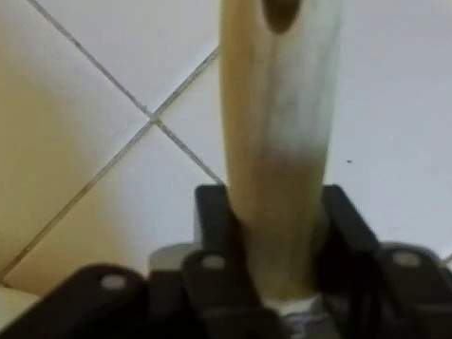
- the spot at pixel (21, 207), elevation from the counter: 0.00 metres
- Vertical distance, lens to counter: 0.24 metres
